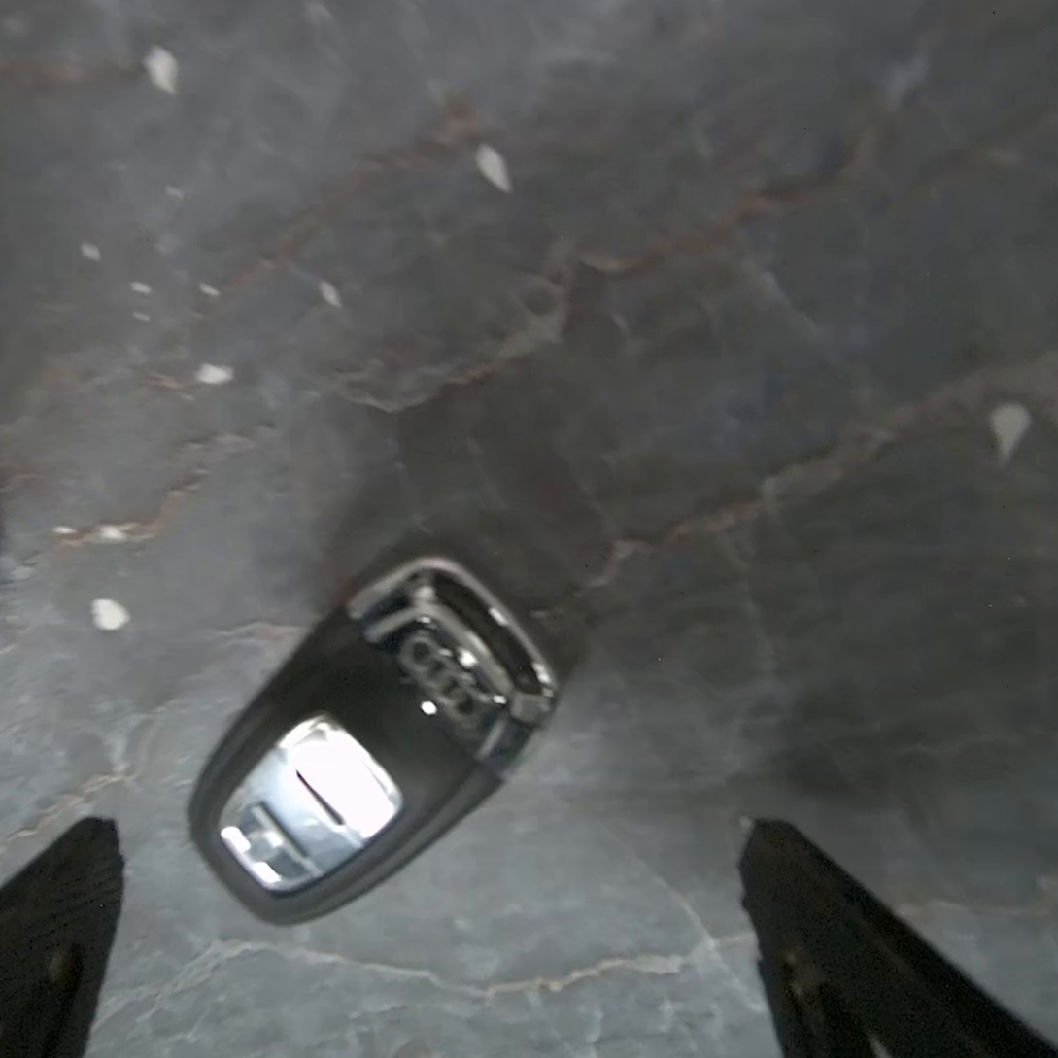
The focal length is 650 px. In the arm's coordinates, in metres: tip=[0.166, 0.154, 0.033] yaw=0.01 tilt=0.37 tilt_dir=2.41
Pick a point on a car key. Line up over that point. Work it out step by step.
Car key: pixel (401, 711)
Where the gripper would land: (465, 791)
Gap right in the image: about -0.010 m
Gap up in the image: about 0.012 m
Image right, in the arm's axes = (cos(yaw), sin(yaw)) = (cos(0.01), sin(0.01)) = (1.000, 0.010)
Image up, in the arm's axes = (-sin(yaw), cos(yaw)) = (-0.010, 1.000)
Move = gap right * image right + gap up * image up = -0.010 * (1.000, 0.010) + 0.012 * (-0.010, 1.000) = (-0.010, 0.012) m
Target = tip + move = (0.166, 0.154) + (-0.010, 0.012) = (0.156, 0.166) m
Distance to move = sqrt((-0.010)^2 + 0.012^2) = 0.016 m
Already lined up (within 0.02 m)? 0.016 < 0.02, so yes
